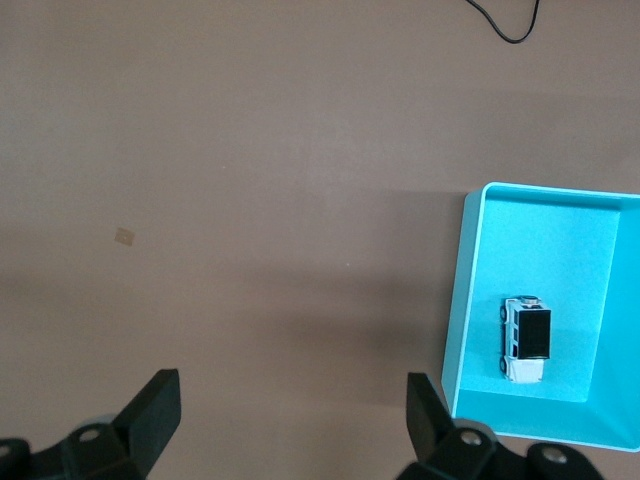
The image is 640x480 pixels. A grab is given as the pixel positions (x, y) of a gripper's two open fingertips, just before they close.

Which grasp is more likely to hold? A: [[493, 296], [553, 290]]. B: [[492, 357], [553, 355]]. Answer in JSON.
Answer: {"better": "B", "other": "slips"}

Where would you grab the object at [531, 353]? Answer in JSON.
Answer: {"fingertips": [[492, 339], [555, 335]]}

